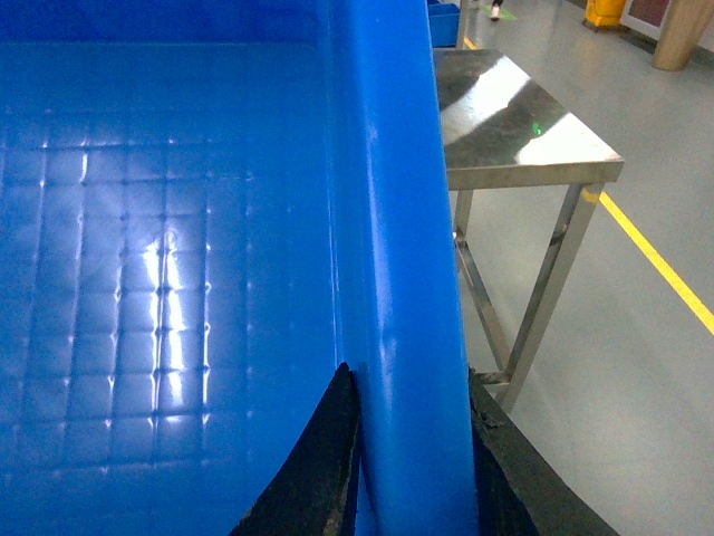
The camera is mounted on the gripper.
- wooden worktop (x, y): can't see any wooden worktop
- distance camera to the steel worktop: 794 mm
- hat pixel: no hat visible
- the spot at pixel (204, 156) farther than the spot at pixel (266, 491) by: 181 mm
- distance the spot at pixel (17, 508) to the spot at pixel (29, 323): 85 mm
